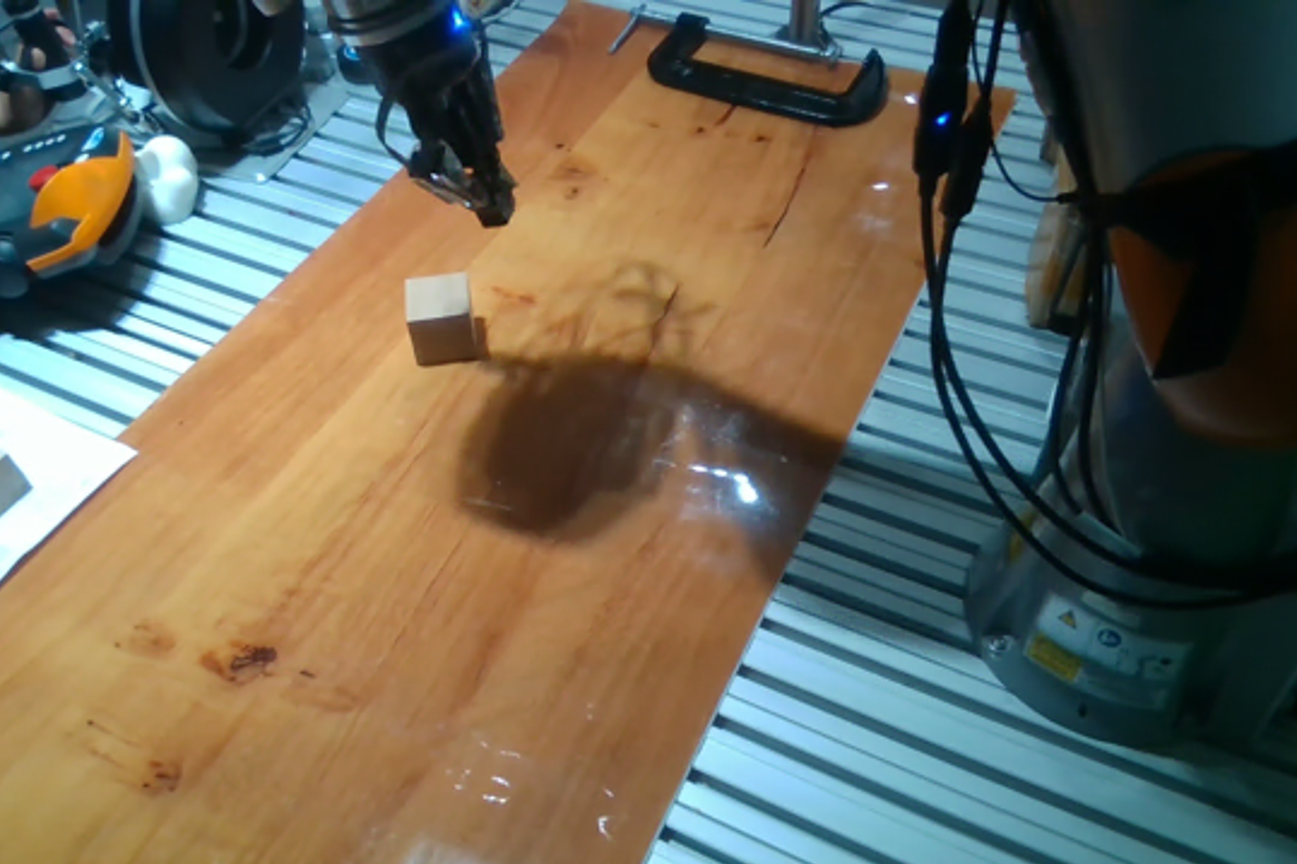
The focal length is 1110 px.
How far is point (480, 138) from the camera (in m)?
0.808
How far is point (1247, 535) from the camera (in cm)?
64.7
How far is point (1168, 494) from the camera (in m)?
0.656
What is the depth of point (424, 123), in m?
0.751
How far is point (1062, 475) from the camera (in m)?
0.699
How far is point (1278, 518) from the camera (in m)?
0.649
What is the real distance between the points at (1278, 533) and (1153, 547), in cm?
7.1
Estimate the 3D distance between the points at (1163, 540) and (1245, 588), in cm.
5.9
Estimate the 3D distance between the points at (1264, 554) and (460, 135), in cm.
58.0
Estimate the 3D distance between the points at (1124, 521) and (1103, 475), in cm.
3.0
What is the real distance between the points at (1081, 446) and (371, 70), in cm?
51.7
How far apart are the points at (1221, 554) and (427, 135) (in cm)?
56.6
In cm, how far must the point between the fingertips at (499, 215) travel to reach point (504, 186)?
2.4
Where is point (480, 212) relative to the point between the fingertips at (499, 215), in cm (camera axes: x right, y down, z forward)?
-1.1, 0.3, -2.4
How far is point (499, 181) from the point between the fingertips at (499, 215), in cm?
2.8
